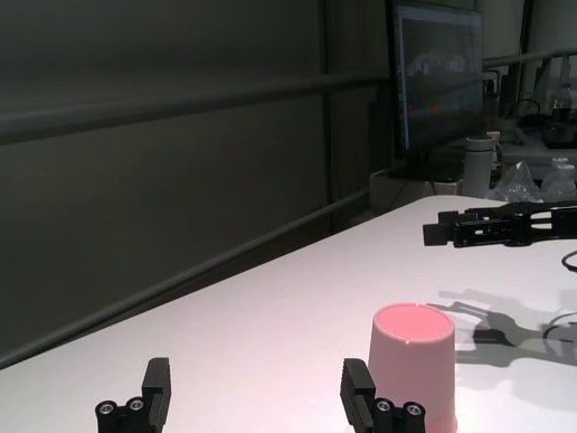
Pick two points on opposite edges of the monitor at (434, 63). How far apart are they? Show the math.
Actual size ≈ 35.7 cm
Opposite edges: (434, 6), (436, 146)
Apparent size = sqrt((436 - 434)^2 + (146 - 6)^2) = 140 px
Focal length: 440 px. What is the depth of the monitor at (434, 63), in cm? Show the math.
Depth = focal length * actual size / apparent size = 440 * 35.7 / 140 = 112.2 cm
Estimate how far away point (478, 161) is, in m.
1.113
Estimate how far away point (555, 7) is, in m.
2.644
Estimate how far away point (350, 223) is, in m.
1.339
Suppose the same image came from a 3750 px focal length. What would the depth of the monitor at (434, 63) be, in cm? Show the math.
Depth = focal length * actual size / apparent size = 3750 * 35.7 / 140 = 956.2 cm
